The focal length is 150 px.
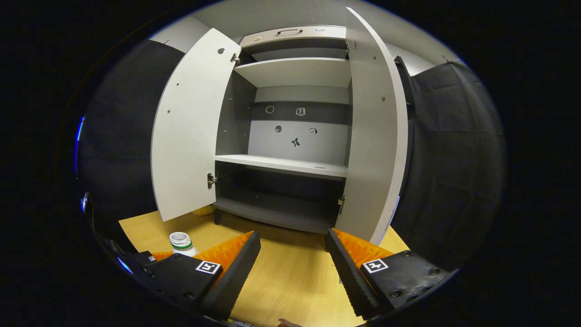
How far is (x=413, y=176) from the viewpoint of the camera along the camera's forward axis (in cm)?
83.1

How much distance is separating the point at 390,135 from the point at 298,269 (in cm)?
48.3

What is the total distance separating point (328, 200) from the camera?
0.73 m

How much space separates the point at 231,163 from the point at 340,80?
670 millimetres

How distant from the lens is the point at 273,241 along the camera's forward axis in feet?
1.66

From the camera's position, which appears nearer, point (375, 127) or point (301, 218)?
point (375, 127)

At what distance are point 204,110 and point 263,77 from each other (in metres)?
0.37

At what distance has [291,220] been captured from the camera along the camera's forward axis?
52.9 cm

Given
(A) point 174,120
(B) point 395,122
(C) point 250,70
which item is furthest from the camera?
(C) point 250,70

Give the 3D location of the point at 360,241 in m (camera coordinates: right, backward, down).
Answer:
(0.062, -0.103, 0.076)

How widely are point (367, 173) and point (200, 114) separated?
504 mm

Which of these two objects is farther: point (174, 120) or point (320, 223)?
point (320, 223)

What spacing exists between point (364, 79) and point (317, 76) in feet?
1.26

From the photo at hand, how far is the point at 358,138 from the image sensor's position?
0.31 meters

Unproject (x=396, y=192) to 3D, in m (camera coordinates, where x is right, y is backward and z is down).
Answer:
(0.125, -0.138, 0.035)

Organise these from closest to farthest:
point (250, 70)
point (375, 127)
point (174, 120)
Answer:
1. point (375, 127)
2. point (174, 120)
3. point (250, 70)

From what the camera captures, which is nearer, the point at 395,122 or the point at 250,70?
the point at 395,122

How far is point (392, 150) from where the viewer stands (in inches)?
5.63

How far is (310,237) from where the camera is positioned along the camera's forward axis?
0.55 metres

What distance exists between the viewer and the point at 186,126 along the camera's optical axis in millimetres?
338

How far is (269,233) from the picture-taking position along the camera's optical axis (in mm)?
561

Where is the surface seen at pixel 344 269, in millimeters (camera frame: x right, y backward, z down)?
(39, -77, 86)

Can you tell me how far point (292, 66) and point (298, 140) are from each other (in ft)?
1.28
